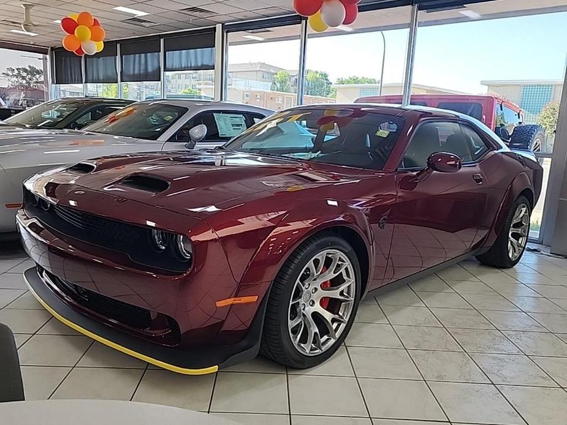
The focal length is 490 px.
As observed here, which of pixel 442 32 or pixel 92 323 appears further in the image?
pixel 442 32

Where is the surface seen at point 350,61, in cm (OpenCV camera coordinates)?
(102, -231, 757)

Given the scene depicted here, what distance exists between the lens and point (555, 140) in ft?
17.2

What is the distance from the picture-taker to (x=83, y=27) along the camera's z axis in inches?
307

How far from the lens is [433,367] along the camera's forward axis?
7.87 ft

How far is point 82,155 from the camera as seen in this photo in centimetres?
376

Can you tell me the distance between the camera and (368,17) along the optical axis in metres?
7.23

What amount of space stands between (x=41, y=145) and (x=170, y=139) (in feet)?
3.31

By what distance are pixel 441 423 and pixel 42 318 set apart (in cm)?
206

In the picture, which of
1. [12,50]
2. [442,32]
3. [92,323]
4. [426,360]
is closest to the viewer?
[92,323]

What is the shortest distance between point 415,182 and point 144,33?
9.39m

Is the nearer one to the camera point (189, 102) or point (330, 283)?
point (330, 283)

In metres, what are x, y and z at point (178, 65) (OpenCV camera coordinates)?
(-2.20, -3.09, 10.37)

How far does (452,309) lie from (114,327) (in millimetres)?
2110

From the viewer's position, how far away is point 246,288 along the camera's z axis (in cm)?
189

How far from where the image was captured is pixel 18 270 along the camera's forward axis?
342 centimetres

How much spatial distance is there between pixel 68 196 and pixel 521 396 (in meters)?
2.19

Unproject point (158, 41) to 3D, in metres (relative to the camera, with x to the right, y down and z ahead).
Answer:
(-2.71, -3.71, 10.70)

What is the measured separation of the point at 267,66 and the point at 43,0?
12.3ft

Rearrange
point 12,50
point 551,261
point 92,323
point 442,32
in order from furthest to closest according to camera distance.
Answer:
point 12,50 > point 442,32 > point 551,261 > point 92,323

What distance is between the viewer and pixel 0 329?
3.51ft

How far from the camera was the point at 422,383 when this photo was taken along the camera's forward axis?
2246 mm

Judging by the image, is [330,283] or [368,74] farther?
[368,74]
